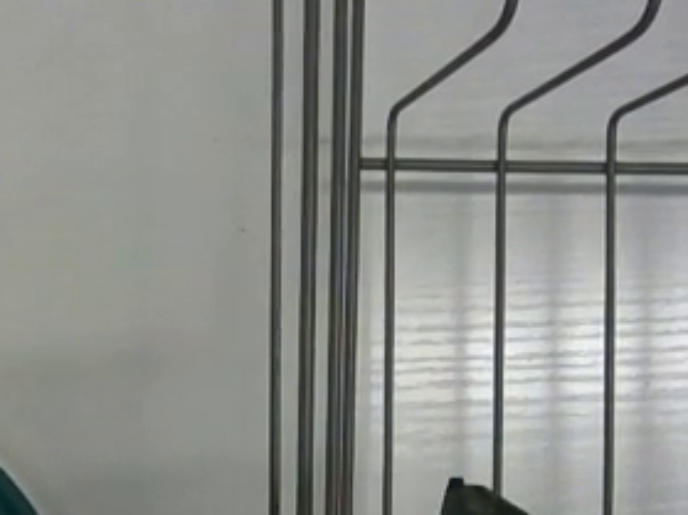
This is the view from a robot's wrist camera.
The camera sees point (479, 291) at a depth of 11.5 inches.
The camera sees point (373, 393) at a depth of 11.2 inches.
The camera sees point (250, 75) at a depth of 11.7 inches.
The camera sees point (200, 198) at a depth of 11.4 inches.
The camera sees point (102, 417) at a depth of 11.0 inches.
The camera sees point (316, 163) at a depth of 11.6 inches.
